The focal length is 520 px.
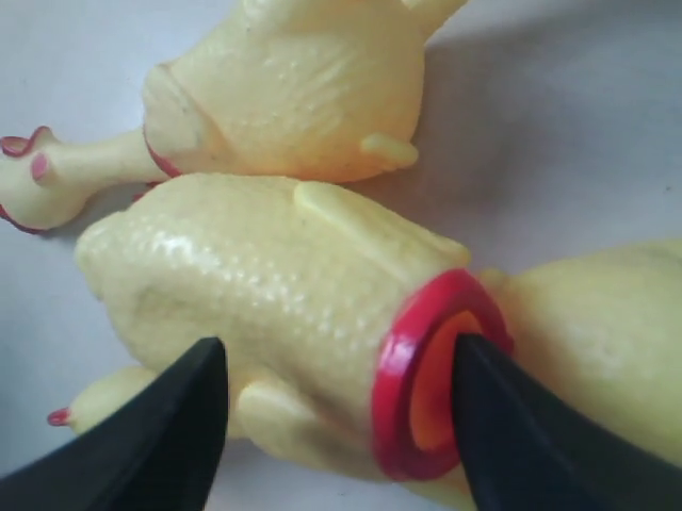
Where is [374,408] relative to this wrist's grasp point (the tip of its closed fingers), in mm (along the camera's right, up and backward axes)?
(8, -7, 3)

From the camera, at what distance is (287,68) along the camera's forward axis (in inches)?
7.15

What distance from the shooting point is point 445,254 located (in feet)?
0.444

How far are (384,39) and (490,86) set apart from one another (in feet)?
0.227

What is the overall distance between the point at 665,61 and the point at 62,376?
340 mm

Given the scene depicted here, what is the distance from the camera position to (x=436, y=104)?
24.2 centimetres

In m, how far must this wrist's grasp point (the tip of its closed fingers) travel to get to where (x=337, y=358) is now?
0.004

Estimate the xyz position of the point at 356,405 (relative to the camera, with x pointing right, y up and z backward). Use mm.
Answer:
(4, -39, -121)

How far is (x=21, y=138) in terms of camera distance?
1.013ft

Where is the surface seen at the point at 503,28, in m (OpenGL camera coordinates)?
(0.073, 0.092, -0.236)

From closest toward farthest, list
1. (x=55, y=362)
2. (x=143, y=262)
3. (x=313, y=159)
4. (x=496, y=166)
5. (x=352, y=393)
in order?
(x=352, y=393)
(x=143, y=262)
(x=313, y=159)
(x=496, y=166)
(x=55, y=362)

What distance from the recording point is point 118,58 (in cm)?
34.1

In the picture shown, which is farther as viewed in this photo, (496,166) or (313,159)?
(496,166)

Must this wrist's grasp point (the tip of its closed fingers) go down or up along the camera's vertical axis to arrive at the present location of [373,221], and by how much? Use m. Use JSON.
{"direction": "up", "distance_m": 0.035}

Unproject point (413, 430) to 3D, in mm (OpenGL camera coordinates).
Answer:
(17, -45, -121)

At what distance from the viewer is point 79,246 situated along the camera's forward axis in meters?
0.168

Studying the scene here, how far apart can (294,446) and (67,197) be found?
22.6cm

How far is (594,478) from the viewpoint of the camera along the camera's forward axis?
63 mm

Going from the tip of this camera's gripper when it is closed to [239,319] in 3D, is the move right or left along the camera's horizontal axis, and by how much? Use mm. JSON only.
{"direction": "left", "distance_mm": 25}

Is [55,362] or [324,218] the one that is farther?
[55,362]

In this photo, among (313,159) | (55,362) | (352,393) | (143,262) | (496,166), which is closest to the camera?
(352,393)

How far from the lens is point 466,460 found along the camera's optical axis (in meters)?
0.108

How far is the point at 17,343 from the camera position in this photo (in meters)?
0.329

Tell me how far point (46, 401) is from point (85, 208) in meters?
0.116

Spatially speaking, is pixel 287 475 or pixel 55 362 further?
pixel 55 362

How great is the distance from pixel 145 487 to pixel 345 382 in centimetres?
5.8

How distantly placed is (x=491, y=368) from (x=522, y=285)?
64mm
